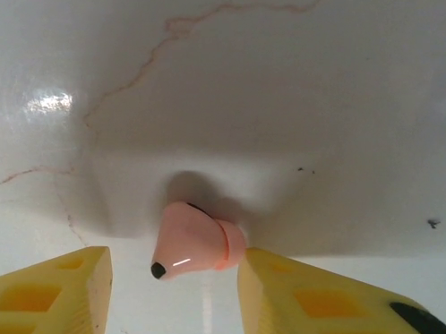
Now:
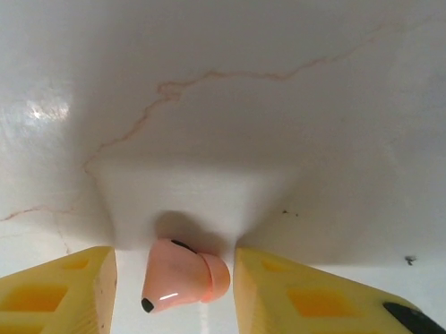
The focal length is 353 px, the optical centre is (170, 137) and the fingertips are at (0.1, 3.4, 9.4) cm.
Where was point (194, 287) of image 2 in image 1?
[209, 254]
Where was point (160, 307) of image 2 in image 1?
[171, 273]
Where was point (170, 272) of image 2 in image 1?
[184, 236]
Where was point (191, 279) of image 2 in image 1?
[206, 245]
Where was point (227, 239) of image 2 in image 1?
[245, 205]
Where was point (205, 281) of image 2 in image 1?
[221, 248]
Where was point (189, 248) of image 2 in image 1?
[205, 212]
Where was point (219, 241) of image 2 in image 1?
[237, 208]
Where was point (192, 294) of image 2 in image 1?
[207, 260]
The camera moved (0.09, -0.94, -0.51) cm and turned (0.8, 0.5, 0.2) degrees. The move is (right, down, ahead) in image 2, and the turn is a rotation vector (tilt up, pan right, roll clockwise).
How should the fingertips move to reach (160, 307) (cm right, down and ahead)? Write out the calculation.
Match in image 1: (171, 273)
Lens distortion: small
Without the rotation = (171, 273) rotated by (-0.8, -0.5, -0.2) degrees = (168, 279)
Parallax in y = 279 - 307 = -28 px
Pixels from centre = 279 - 137 = 142 px
Depth = (focal length * move down - pixels from centre * move ahead) / parallax = (353 * (-0.94) - 142 * (-0.51)) / (-28) = (-331.82 - (-72.42)) / (-28) = -259.4 / (-28) = 9.3 cm
Right of the camera = (x - centre x) * depth / focal length = (160 - 170) * 9.3 / 353 = -0.3 cm
Down from the camera = (y - centre y) * depth / focal length = (307 - 137) * 9.3 / 353 = 4.5 cm
From the fingertips = (right, down, depth) - fingertips = (-0.3, 4.5, 9.3) - (0.1, 3.4, 9.4) = (-0.4, 1.1, -0.1) cm
Between the fingers? yes
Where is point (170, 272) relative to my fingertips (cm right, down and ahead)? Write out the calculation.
Match in image 1: (184, 236)
Lens distortion: small
Without the rotation = (184, 236) rotated by (-0.8, -0.5, -0.2) degrees = (181, 241)
Parallax in y = 241 - 272 = -31 px
Pixels from centre = 241 - 137 = 104 px
Depth = (focal length * move down - pixels from centre * move ahead) / parallax = (353 * (-0.94) - 104 * (-0.51)) / (-31) = (-331.82 - (-53.04)) / (-31) = -278.78 / (-31) = 9.0 cm
Right of the camera = (x - centre x) * depth / focal length = (170 - 170) * 9.0 / 353 = 0.0 cm
Down from the camera = (y - centre y) * depth / focal length = (272 - 137) * 9.0 / 353 = 3.4 cm
From the fingertips = (right, down, depth) - fingertips = (0.0, 3.4, 9.0) - (0.1, 3.4, 9.4) = (-0.1, 0.0, -0.4) cm
Between the fingers? yes
